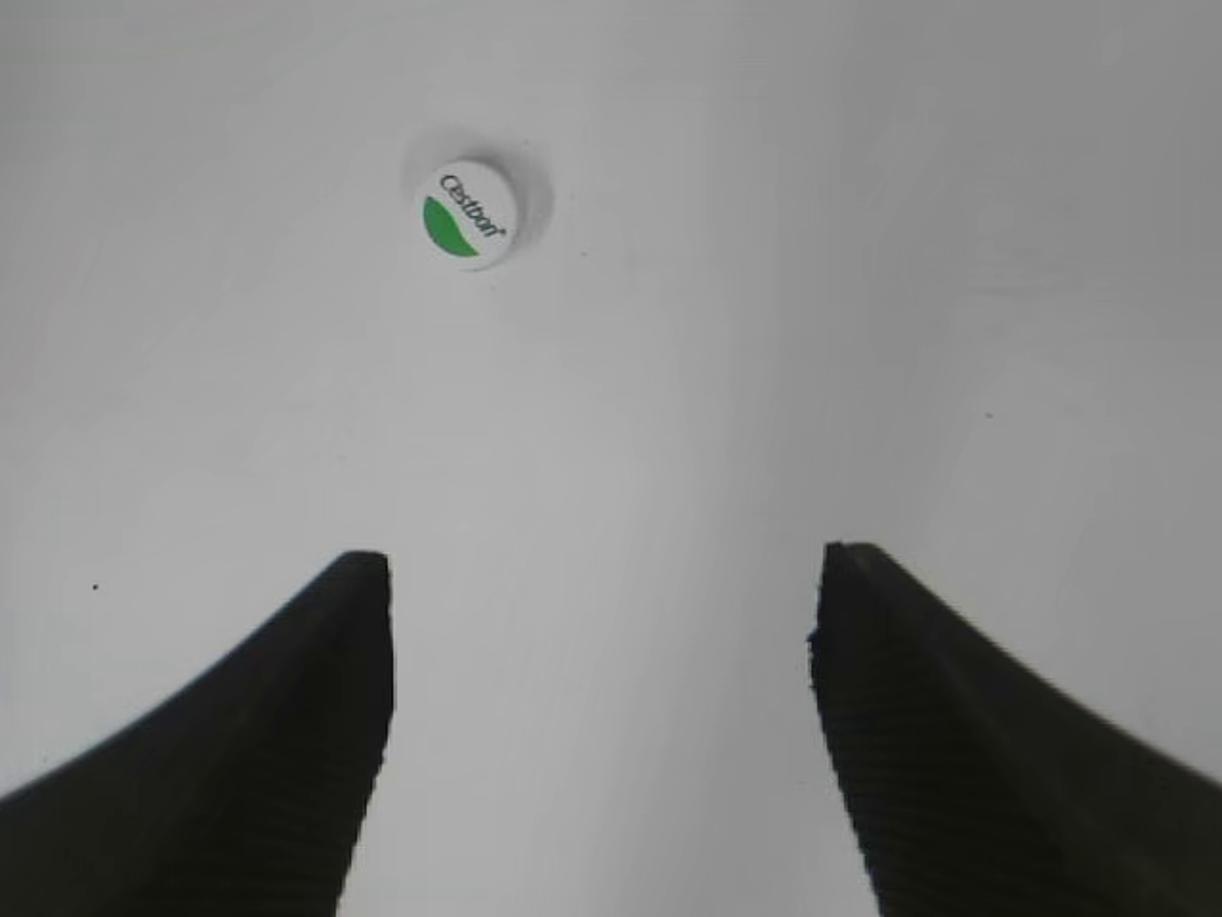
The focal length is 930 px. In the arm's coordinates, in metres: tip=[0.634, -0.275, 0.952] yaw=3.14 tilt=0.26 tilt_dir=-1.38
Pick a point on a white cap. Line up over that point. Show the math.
White cap: pixel (464, 201)
Where the gripper would land: (624, 416)
Offset right in the image: about -0.044 m
Offset up in the image: about 0.061 m
Image right, in the arm's axes = (cos(yaw), sin(yaw)) = (cos(3.14), sin(3.14)) = (-1.000, 0.002)
Image up, in the arm's axes = (-sin(yaw), cos(yaw)) = (-0.002, -1.000)
Move = offset right * image right + offset up * image up = -0.044 * (-1.000, 0.002) + 0.061 * (-0.002, -1.000) = (0.044, -0.061) m
New position = tip + move = (0.634, -0.275) + (0.044, -0.061) = (0.678, -0.336) m
Length of the move = sqrt(0.044^2 + (-0.061)^2) = 0.075 m
Already lined up (within 0.02 m)? 0.075 >= 0.02, so no
